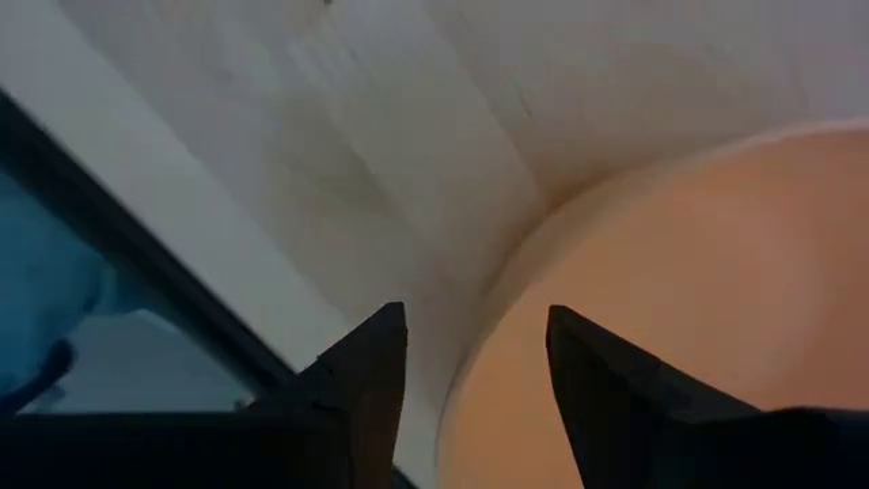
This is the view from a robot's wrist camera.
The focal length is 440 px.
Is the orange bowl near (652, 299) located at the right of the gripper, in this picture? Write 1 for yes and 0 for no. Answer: 1
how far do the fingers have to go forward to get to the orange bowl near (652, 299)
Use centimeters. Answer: Approx. 6.6 centimeters.
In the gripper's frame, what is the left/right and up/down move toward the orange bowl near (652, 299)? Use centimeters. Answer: 7.8 centimeters to the right; 2.9 centimeters down.
